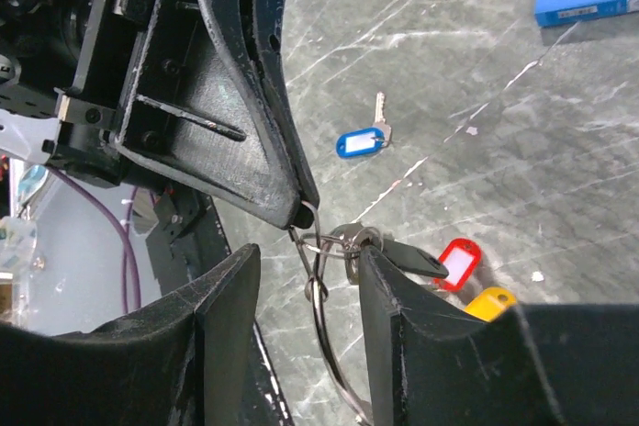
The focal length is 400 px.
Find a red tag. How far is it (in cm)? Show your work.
Position in the image: (462, 255)
Opposite edges: (440, 288), (471, 241)
Size in the image = √((471 − 440)² + (288 − 241)²) = 56 px
Real size ≈ 3.7 cm
Depth = focal length × real size / size in the image = 400 × 3.7 / 56 = 26.4 cm
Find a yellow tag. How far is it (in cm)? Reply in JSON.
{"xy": [494, 299], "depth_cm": 24.3}
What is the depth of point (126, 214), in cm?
56.5
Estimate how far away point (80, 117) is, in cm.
15.1
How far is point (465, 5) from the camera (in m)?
0.320
